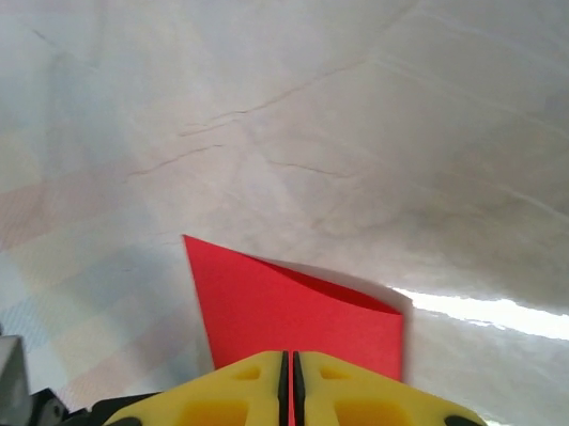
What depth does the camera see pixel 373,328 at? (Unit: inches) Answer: About 4.8 in.
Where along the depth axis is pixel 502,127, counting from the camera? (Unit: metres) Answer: About 0.080 m.
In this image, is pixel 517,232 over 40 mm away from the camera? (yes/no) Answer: Yes.
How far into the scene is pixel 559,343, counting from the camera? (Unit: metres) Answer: About 0.089 m.
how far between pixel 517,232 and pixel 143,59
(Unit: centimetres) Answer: About 12.3 cm.
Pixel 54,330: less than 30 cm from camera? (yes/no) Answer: No.
